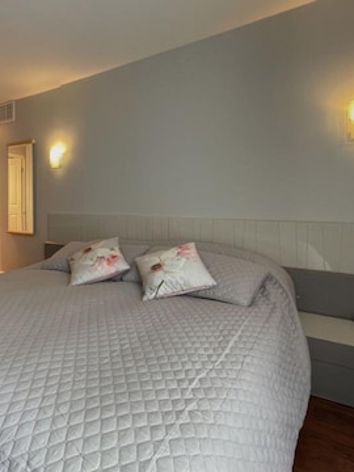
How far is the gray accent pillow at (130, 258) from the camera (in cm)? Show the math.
Endpoints: (136, 242), (136, 283)
Actual size ≈ 28.9 cm
Size in the image = 283 - 242 = 41 px
Focal length ≈ 360 px
Distance from the camera = focal length · actual size / size in the image = 360 · 28.9 / 41 = 253.8 cm
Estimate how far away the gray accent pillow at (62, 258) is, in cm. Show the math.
Endpoints: (51, 270), (87, 242)
Actual size ≈ 35.8 cm
Size in the image = √((87 - 51)² + (270 - 242)²) = 46 px
Distance from the camera = focal length · actual size / size in the image = 360 · 35.8 / 46 = 280.2 cm
